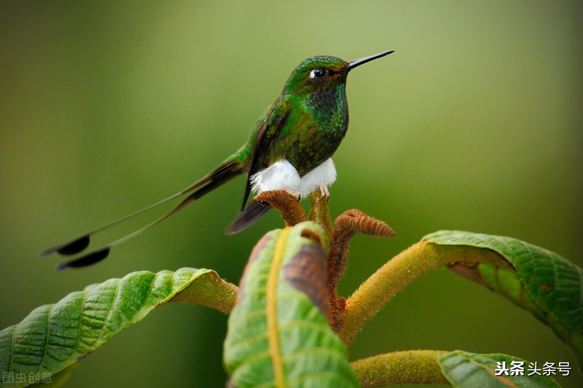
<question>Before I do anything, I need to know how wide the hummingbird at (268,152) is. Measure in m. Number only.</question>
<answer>0.025</answer>
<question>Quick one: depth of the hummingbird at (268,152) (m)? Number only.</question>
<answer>0.197</answer>
